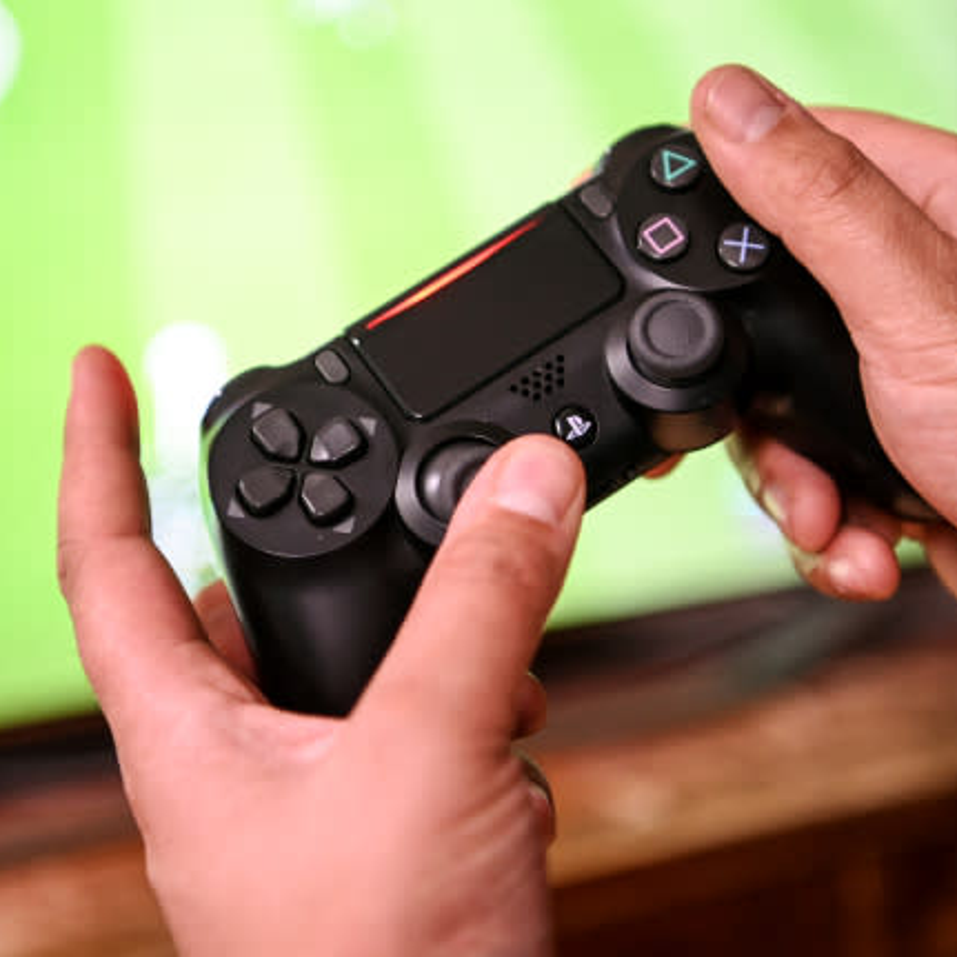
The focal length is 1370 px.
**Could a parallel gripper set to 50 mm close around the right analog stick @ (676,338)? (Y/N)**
Y

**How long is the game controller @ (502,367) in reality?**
About 144 mm

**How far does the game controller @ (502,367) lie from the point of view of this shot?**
About 306 mm

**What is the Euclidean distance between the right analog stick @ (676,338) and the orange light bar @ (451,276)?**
About 56 mm

